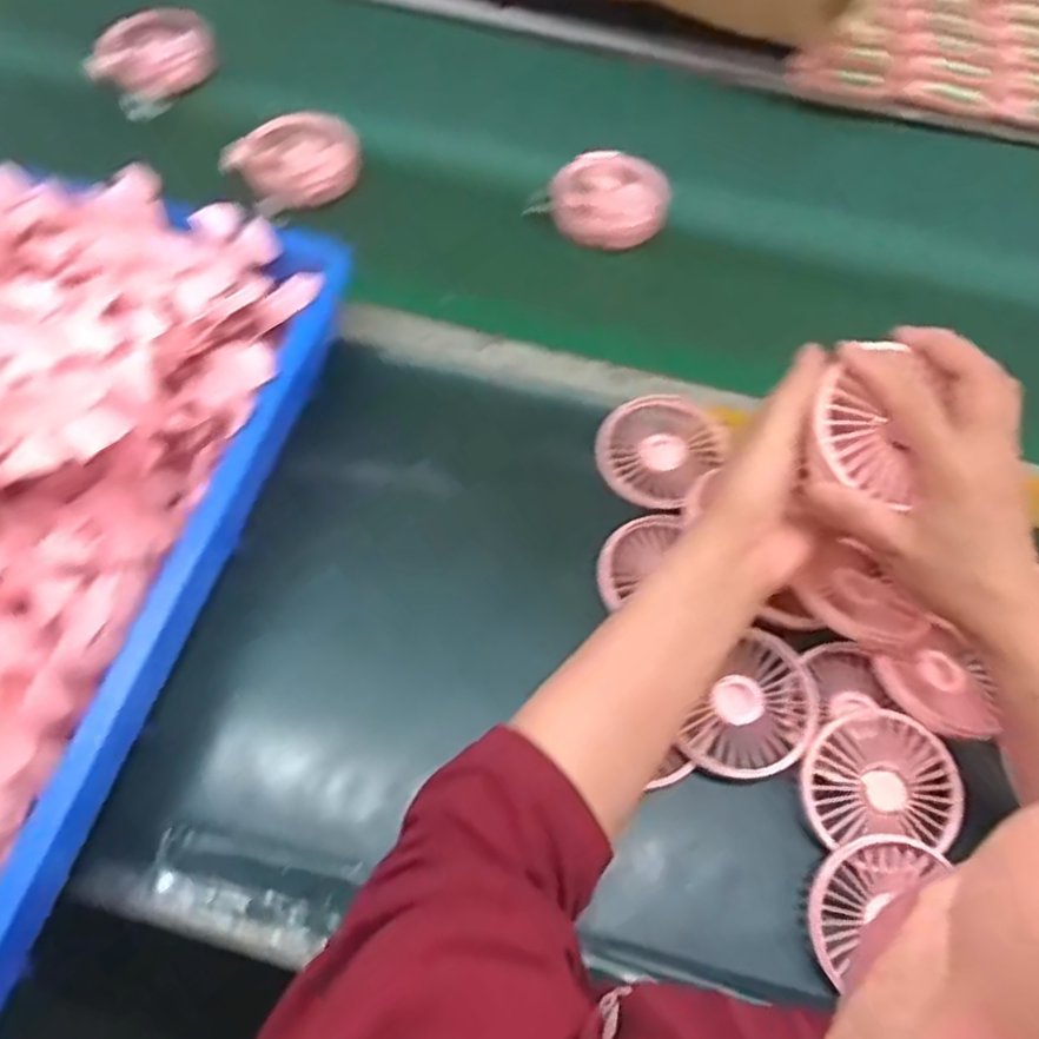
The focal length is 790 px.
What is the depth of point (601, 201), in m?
0.674
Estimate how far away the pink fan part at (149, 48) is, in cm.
75.2
